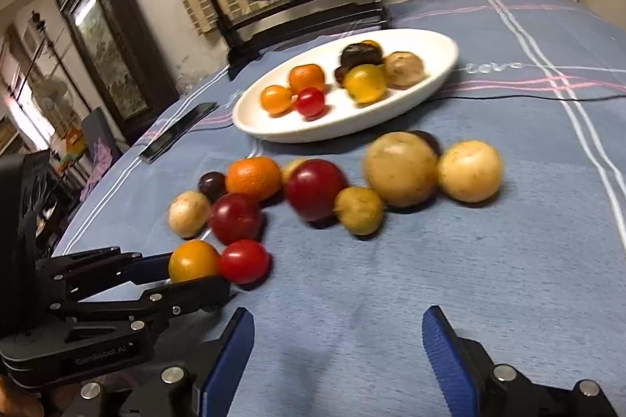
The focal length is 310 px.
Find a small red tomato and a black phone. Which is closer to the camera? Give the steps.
Small red tomato: pixel (244, 259), depth ~ 17.9 cm
Black phone: pixel (185, 122), depth ~ 46.2 cm
Comparison: 17.9 < 46.2
Closer to the camera: small red tomato
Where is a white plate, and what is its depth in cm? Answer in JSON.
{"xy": [345, 118], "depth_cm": 22.3}
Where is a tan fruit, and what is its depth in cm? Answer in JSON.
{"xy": [472, 168], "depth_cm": 15.7}
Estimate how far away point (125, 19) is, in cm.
103.5
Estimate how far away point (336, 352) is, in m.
0.140
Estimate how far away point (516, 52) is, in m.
0.274
